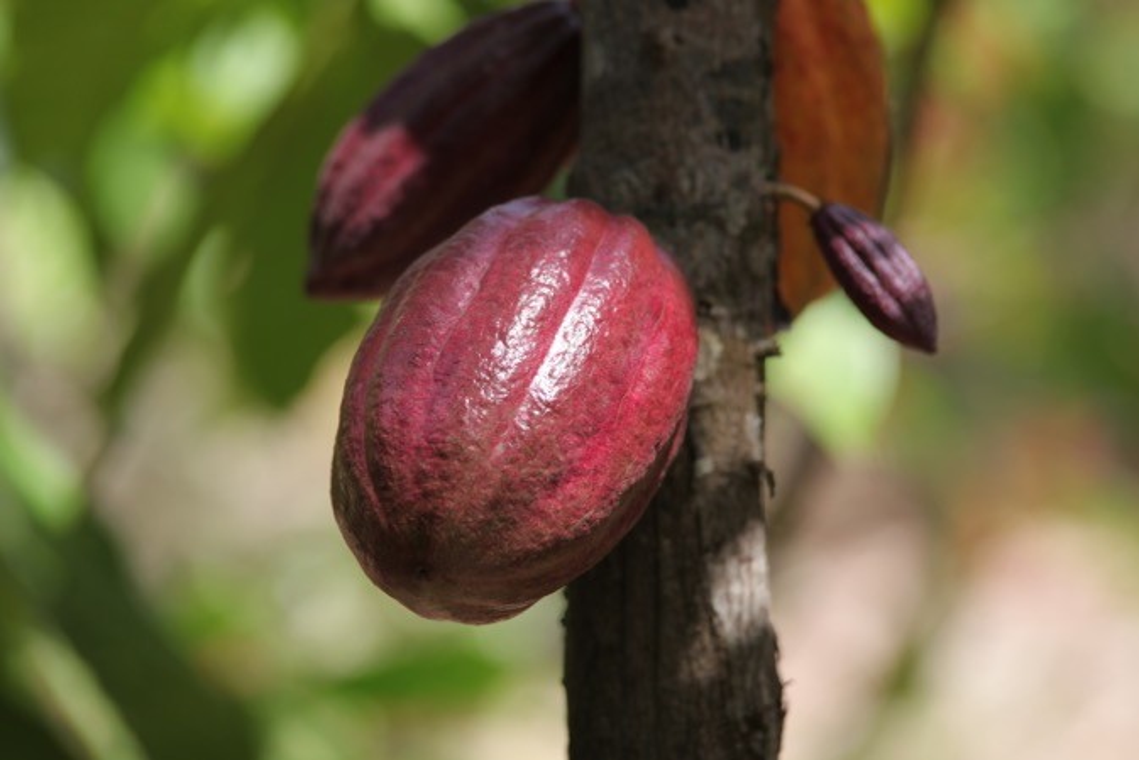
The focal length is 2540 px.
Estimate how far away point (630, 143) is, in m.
0.810
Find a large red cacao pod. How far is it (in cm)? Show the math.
Pixel: (511, 408)
Endpoints: (403, 601), (623, 219)
Size in the image = √((623 − 403)² + (601 − 219)²) = 441 px
Physical size ≈ 13.0 cm
Distance = focal length × physical size / size in the image = 2540 × 13.0 / 441 = 74.9 cm
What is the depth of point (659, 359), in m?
0.755
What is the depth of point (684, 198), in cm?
80.1
